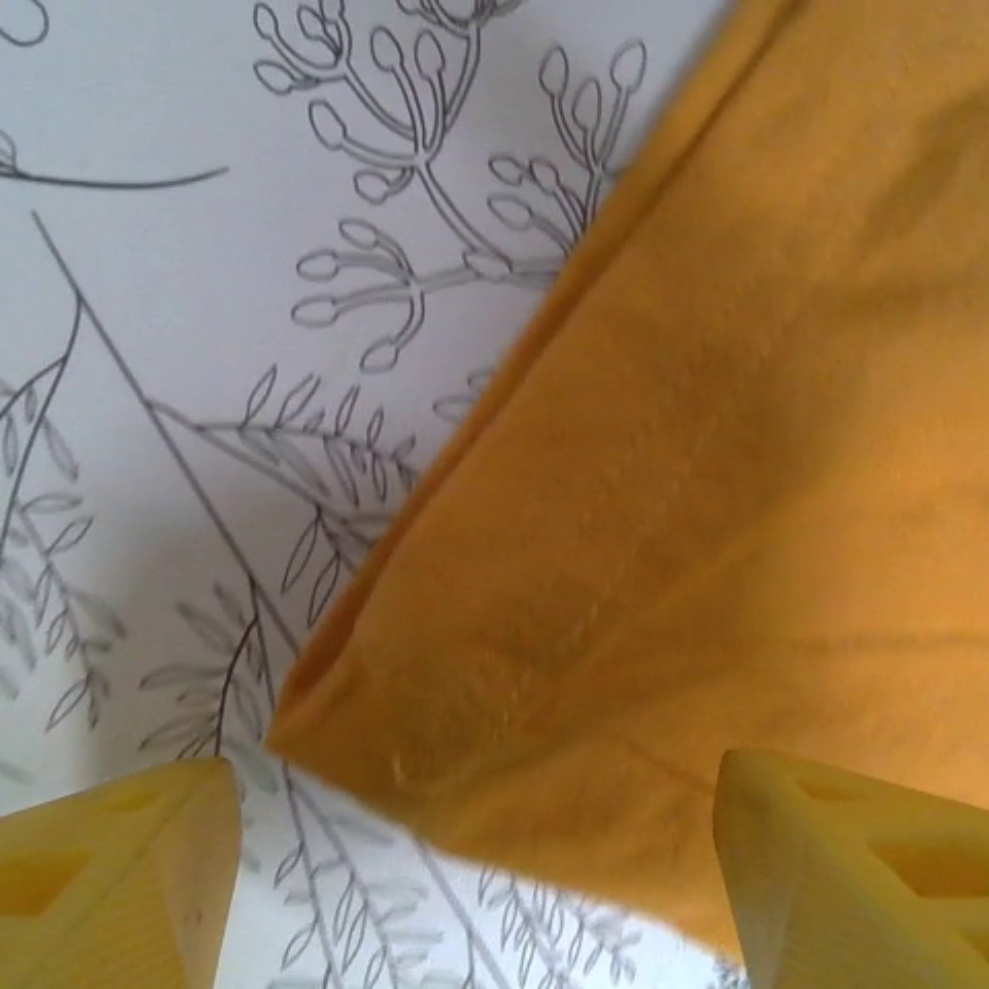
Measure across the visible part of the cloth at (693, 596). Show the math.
Actual size ~ 11.4 cm
Edges: (693, 75), (693, 934)
Size in the image = 934 - 75 = 859 px
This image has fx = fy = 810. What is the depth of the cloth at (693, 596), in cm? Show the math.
Distance = focal length * actual size / size in the image = 810 * 11.4 / 859 = 10.7 cm
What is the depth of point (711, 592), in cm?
10.6
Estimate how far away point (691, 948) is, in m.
0.115
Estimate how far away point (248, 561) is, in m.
0.099
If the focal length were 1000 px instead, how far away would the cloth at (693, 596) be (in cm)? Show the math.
Distance = focal length * actual size / size in the image = 1000 * 11.4 / 859 = 13.3 cm
